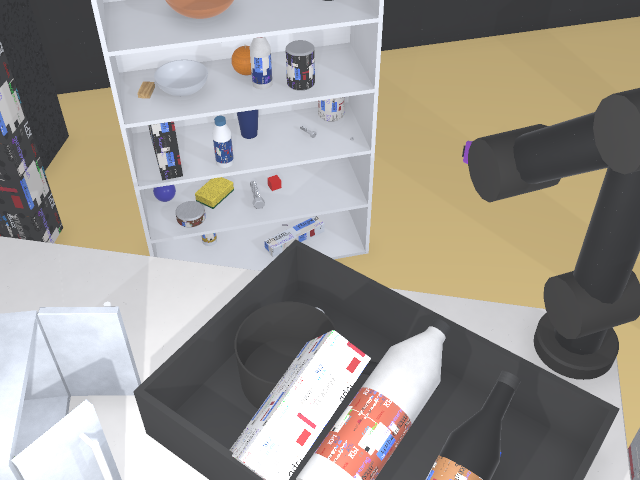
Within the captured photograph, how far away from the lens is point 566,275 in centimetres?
122.2

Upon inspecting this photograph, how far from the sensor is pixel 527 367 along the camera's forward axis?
1166 mm

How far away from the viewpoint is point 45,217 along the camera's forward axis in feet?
7.817

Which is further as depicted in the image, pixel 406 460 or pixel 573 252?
pixel 573 252

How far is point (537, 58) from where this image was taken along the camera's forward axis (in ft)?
10.673

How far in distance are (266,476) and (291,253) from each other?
479mm

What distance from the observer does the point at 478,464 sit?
1017mm

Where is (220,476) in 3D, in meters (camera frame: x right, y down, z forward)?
(-0.147, 0.350, 1.121)

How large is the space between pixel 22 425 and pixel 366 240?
1.358m

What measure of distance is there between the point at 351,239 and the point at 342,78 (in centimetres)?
61.2

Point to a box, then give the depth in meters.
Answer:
[299,406], 0.985 meters

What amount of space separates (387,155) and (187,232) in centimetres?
91.3

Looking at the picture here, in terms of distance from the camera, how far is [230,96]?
1.966 meters

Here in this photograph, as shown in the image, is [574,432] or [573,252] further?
[573,252]

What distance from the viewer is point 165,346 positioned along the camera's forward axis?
4.408 ft

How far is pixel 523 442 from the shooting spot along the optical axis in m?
1.203

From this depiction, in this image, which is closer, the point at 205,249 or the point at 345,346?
the point at 345,346

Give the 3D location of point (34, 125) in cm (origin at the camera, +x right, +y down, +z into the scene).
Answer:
(-98.3, -39.4, 260.7)
